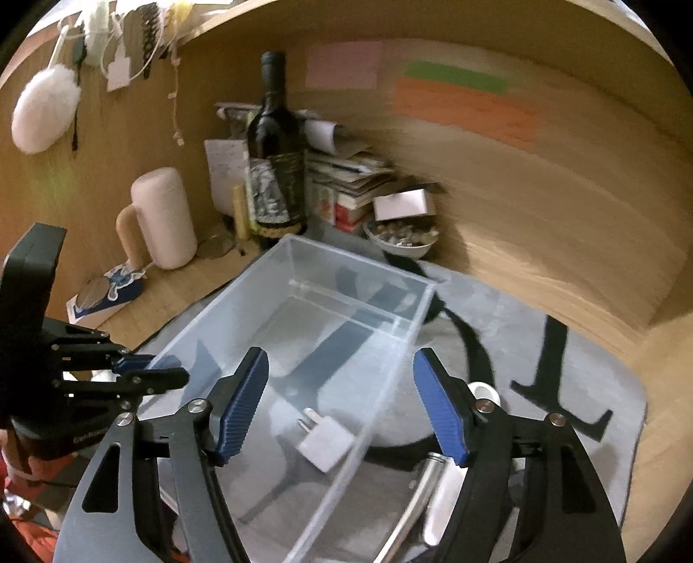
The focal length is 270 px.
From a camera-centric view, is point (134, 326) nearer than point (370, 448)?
No

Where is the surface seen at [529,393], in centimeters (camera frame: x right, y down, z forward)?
(20.7, 11.5, 22.2)

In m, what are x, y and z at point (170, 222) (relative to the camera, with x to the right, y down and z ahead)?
(-0.244, -0.094, 0.323)

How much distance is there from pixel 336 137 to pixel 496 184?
253 mm

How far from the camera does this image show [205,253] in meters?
0.41

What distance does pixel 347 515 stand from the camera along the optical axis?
149mm

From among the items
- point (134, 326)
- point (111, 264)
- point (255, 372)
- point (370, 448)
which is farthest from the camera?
point (111, 264)

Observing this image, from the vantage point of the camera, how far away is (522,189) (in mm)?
286

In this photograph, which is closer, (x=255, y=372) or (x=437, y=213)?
(x=255, y=372)

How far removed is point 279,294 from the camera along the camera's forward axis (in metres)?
0.30

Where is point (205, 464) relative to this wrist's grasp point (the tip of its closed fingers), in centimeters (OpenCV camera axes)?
(-3.4, 0.7, -8.0)

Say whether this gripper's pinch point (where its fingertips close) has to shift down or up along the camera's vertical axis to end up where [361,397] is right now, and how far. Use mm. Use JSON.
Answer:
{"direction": "down", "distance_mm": 64}

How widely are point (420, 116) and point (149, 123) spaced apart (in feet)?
1.32

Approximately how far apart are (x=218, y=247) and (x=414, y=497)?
1.433 feet

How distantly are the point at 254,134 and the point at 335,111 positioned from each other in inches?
7.59

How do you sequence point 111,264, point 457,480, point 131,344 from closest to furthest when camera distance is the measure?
1. point 457,480
2. point 131,344
3. point 111,264

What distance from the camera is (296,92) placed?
1.321ft

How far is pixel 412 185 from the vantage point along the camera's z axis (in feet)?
1.10

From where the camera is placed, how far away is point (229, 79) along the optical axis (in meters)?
0.33

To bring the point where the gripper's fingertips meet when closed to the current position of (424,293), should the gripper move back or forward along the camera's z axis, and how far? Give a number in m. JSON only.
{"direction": "forward", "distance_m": 0.100}

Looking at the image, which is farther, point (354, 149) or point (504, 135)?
point (354, 149)

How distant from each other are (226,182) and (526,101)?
47.5cm

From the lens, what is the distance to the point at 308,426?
20.5 cm

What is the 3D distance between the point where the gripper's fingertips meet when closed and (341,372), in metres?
0.13

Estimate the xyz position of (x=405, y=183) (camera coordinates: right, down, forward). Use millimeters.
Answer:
(88, -140, 335)

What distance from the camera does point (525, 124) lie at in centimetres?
23.3

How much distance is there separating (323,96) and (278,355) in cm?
42.2
